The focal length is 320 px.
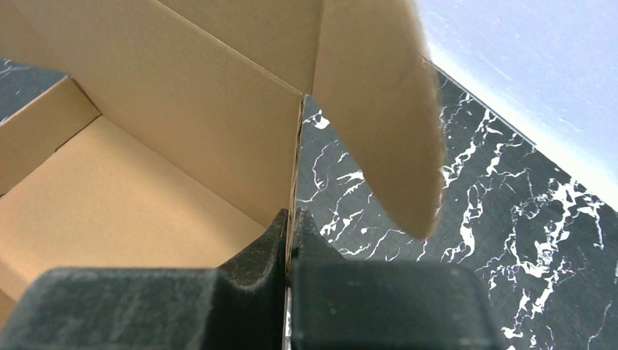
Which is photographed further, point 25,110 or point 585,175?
point 585,175

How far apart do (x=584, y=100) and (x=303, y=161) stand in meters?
0.338

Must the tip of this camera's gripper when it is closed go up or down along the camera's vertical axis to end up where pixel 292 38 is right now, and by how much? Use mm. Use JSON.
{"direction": "up", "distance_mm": 68}

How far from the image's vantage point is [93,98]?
12.58 inches

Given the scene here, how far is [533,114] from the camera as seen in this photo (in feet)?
1.360

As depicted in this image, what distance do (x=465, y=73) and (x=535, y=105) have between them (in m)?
0.098

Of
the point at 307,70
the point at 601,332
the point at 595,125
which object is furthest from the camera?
the point at 595,125

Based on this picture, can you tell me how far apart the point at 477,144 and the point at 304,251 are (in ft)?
1.288

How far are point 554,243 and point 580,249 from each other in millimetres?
33

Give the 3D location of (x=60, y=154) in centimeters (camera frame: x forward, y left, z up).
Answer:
(33.0, 26.3, 2.5)

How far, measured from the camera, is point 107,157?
0.335 meters

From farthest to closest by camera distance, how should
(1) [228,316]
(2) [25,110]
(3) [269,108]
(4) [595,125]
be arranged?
1. (4) [595,125]
2. (2) [25,110]
3. (3) [269,108]
4. (1) [228,316]

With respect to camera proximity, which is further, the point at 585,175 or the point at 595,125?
the point at 585,175

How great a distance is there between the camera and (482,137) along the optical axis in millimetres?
413

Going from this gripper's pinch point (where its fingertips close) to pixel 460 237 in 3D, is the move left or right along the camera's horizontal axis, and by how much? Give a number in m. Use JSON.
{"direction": "right", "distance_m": 0.179}

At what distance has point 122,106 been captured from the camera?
283 mm

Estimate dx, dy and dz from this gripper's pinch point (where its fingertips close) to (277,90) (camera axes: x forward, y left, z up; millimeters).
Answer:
(-10, 6, 57)

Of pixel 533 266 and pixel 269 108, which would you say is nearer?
pixel 269 108

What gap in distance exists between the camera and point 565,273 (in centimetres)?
35.7

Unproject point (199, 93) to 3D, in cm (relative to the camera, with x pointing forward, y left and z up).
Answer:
(18.3, 6.4, 4.9)

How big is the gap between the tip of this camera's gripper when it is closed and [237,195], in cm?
15.9

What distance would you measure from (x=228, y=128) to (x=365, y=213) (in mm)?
203

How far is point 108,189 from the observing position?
1.059 feet

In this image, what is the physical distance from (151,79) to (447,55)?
1.311 feet

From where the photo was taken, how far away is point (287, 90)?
13.5 centimetres

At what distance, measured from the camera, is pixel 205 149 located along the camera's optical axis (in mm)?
251

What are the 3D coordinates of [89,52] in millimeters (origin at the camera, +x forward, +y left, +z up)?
(231, 163, 93)
